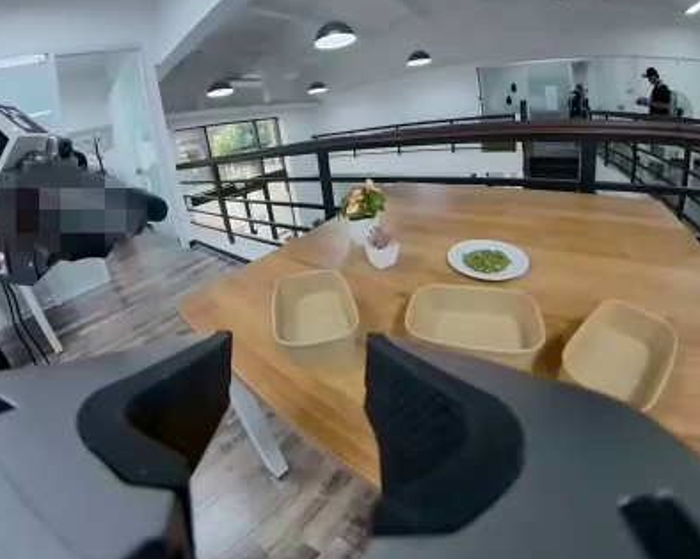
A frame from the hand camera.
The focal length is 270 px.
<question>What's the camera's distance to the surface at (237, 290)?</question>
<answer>roughly 53.1 centimetres</answer>
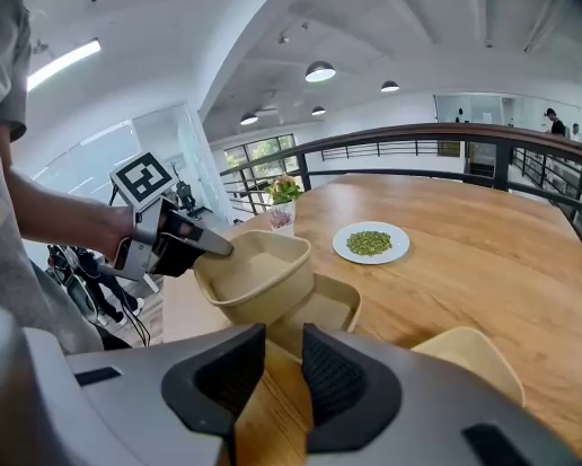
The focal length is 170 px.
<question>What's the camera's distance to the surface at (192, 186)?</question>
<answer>roughly 426.4 centimetres</answer>
